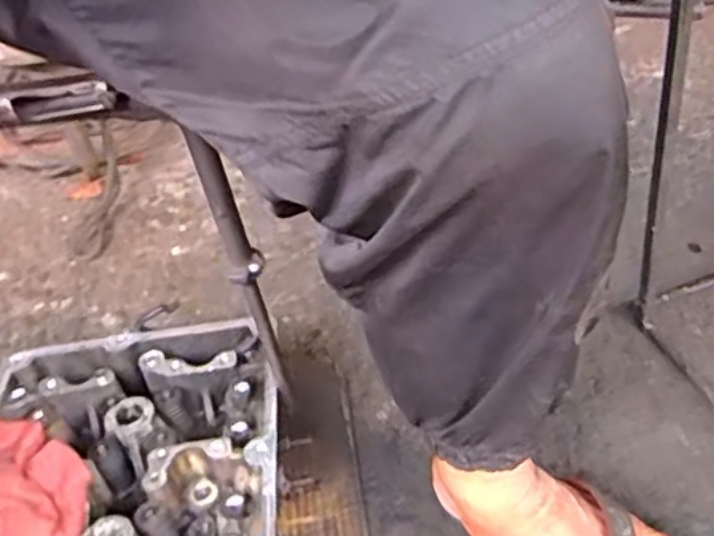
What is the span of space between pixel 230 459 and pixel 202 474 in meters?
0.04

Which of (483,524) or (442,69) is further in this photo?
(483,524)

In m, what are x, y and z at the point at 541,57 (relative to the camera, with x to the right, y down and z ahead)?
(0.062, -0.070, 0.254)

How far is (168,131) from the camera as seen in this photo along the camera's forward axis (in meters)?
1.14

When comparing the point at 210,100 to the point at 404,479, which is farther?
the point at 404,479

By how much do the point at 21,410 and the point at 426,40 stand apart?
500 mm

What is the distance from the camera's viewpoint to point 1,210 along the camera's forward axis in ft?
3.47

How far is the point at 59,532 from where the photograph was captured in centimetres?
53.6

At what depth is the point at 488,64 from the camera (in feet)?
0.83

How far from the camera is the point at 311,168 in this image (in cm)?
30.4

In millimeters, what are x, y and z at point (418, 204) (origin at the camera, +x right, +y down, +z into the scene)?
(24, -24, 295)

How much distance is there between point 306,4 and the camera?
268 millimetres

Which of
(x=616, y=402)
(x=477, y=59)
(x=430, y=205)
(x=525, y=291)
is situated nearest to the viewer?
(x=477, y=59)

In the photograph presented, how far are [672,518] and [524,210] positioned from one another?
0.42 m

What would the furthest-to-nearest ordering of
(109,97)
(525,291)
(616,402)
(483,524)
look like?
1. (616,402)
2. (483,524)
3. (109,97)
4. (525,291)

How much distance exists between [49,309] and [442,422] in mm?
580

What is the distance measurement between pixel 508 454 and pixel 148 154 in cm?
79.0

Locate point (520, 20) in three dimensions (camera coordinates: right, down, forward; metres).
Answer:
(0.053, -0.080, 0.248)

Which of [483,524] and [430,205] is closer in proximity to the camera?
[430,205]

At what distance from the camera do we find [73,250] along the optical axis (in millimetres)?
981

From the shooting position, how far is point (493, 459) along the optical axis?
1.607ft

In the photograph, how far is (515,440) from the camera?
1.485 feet

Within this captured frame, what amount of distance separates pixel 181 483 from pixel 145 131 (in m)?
0.69
